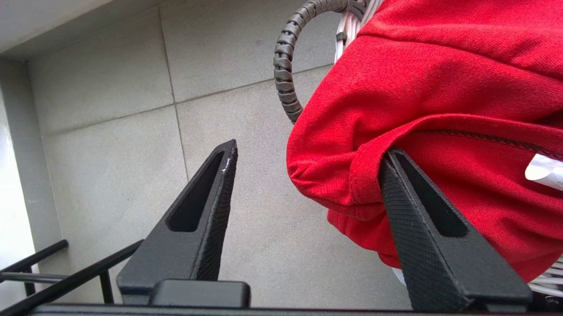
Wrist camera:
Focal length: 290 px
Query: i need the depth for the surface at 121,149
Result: The depth is 814 millimetres.
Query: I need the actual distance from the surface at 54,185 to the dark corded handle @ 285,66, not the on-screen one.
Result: approx 1078 millimetres
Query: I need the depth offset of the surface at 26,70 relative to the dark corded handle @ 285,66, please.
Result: 731 millimetres.
